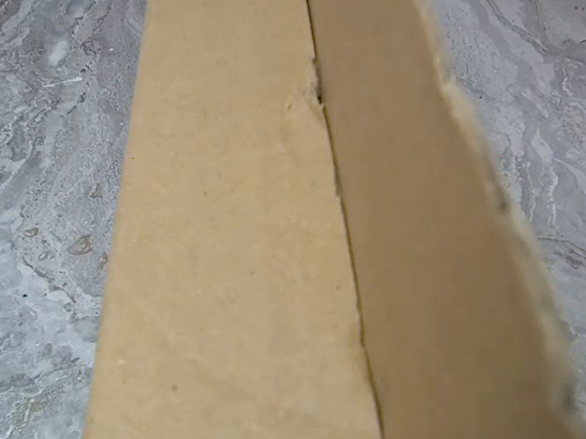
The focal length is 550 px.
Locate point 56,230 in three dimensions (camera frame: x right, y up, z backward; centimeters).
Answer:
(-14.6, -0.7, -32.8)

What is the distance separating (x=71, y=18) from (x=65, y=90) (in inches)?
3.85

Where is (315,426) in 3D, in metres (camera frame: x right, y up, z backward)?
(0.003, -0.030, -0.082)

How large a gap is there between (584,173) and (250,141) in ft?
1.124

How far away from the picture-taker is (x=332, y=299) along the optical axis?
0.099 metres

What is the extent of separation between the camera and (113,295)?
3.94 inches

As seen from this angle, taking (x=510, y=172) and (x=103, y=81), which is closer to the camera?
(x=510, y=172)

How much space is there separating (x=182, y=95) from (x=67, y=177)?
25.0cm

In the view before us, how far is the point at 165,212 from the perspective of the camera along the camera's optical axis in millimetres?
115

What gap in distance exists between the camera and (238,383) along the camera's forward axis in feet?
0.285

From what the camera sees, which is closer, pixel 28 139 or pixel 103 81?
pixel 28 139

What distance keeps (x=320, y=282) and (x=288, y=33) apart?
8.0 cm

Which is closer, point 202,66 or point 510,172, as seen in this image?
point 202,66

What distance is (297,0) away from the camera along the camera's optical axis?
0.167 meters

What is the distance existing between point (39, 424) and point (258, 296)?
205mm

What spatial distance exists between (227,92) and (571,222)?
299 mm

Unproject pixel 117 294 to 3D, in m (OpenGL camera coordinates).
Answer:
(-0.033, -0.013, -0.100)

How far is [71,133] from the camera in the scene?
1.274 ft

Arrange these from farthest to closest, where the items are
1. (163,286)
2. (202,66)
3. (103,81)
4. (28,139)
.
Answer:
(103,81) > (28,139) > (202,66) > (163,286)

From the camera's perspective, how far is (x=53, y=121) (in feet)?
1.297

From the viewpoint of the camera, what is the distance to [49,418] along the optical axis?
250 millimetres

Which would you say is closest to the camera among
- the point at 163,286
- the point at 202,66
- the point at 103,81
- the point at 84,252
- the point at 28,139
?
the point at 163,286

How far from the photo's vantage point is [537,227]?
365 mm
